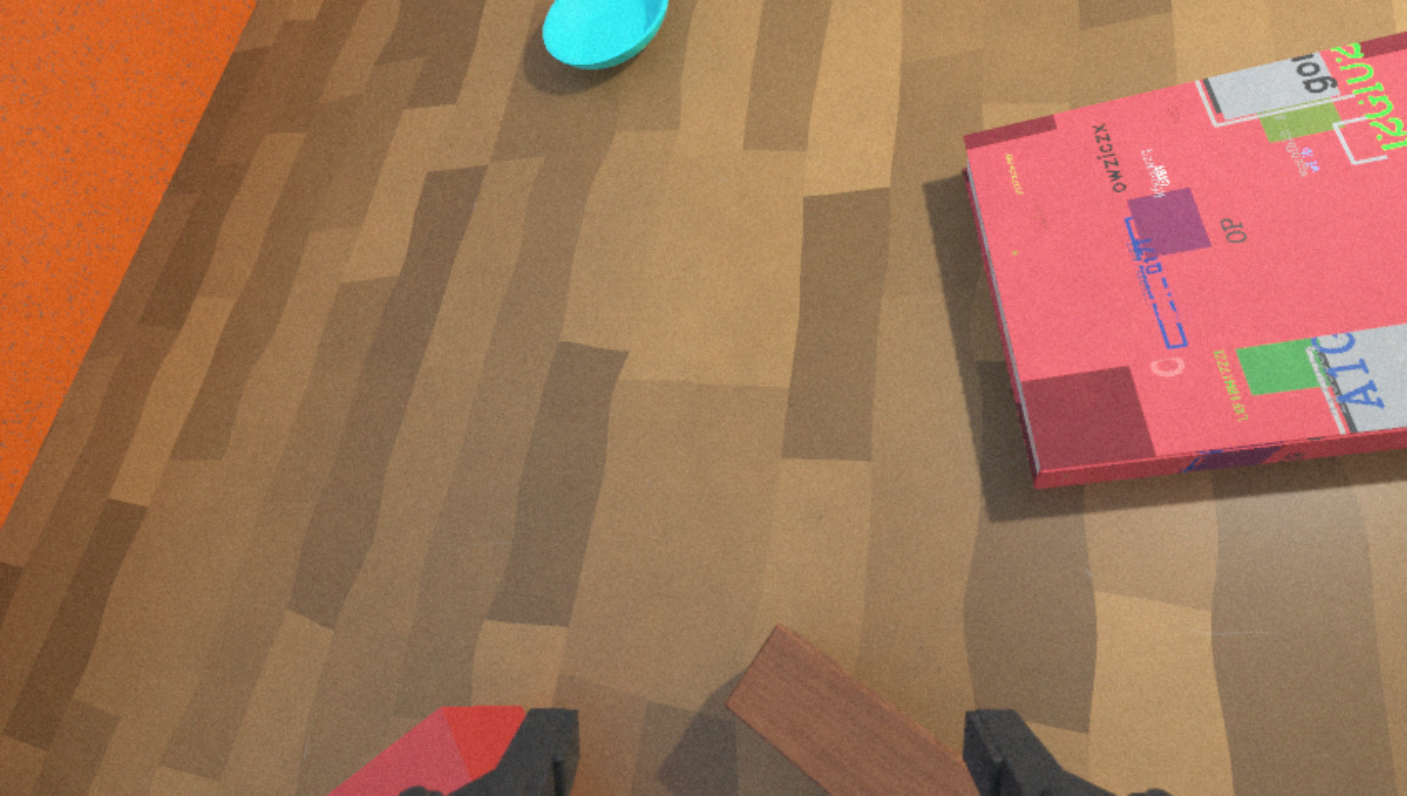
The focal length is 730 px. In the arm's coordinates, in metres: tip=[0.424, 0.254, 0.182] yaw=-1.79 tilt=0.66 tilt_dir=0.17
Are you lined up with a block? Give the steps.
Block: at (840, 727)
Going straight down, the gripper lands at: (840, 721)
Gap right in the picture ≈ 0.000 m
Gap up in the picture ≈ -0.001 m
Picture right, in the arm's axes = (cos(yaw), sin(yaw)) = (cos(-1.79), sin(-1.79)) = (-0.217, -0.976)
Picture up, in the arm's axes = (-sin(yaw), cos(yaw)) = (0.976, -0.217)
Move = gap right * picture right + gap up * picture up = 0.000 * (-0.217, -0.976) + (-0.001) * (0.976, -0.217) = (-0.001, 0.000) m
Goal = tip + move = (0.424, 0.254) + (-0.001, 0.000) = (0.423, 0.254) m
Length of the move = sqrt((-0.001)^2 + 0.000^2) = 0.001 m
Lined up (within 0.02 m)? 0.001 < 0.02, so yes
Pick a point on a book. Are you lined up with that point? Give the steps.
Book: at (1205, 269)
Going straight down, the gripper lands at: (840, 721)
Gap right in the picture ≈ 0.146 m
Gap up in the picture ≈ 0.158 m
Picture right, in the arm's axes = (cos(yaw), sin(yaw)) = (cos(-1.79), sin(-1.79)) = (-0.217, -0.976)
Picture up, in the arm's axes = (-sin(yaw), cos(yaw)) = (0.976, -0.217)
Move = gap right * picture right + gap up * picture up = 0.146 * (-0.217, -0.976) + 0.158 * (0.976, -0.217) = (0.123, -0.177) m
Goal = tip + move = (0.424, 0.254) + (0.123, -0.177) = (0.547, 0.077) m
Length of the move = sqrt(0.123^2 + (-0.177)^2) = 0.216 m
Lined up (within 0.02 m)? 0.216 >= 0.02, so no
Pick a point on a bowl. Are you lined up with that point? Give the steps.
Bowl: at (601, 30)
Going straight down, the gripper lands at: (840, 721)
Gap right in the picture ≈ -0.128 m
Gap up in the picture ≈ 0.398 m
Picture right, in the arm's axes = (cos(yaw), sin(yaw)) = (cos(-1.79), sin(-1.79)) = (-0.217, -0.976)
Picture up, in the arm's axes = (-sin(yaw), cos(yaw)) = (0.976, -0.217)
Move = gap right * picture right + gap up * picture up = -0.128 * (-0.217, -0.976) + 0.398 * (0.976, -0.217) = (0.416, 0.039) m
Goal = tip + move = (0.424, 0.254) + (0.416, 0.039) = (0.840, 0.293) m
Length of the move = sqrt(0.416^2 + 0.039^2) = 0.418 m
Lined up (within 0.02 m)? 0.418 >= 0.02, so no
